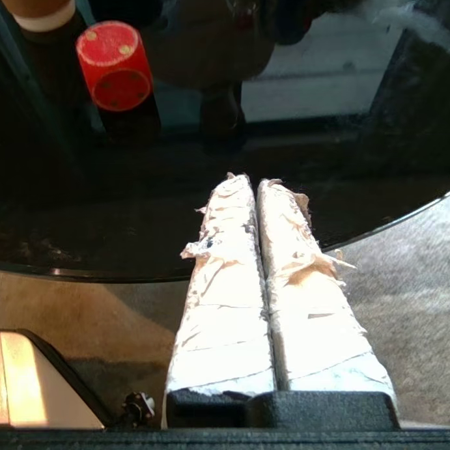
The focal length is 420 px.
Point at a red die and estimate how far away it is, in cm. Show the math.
Position in the image: (113, 66)
Endpoints: (101, 21), (128, 110)
Size in pixels = √((128 − 101)² + (110 − 21)²) = 93 px
Real size ≈ 6.6 cm
Depth = focal length × real size / size in pixels = 420 × 6.6 / 93 = 29.8 cm
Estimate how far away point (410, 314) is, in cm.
69.0
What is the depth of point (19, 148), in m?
0.32
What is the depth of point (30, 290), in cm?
72.1
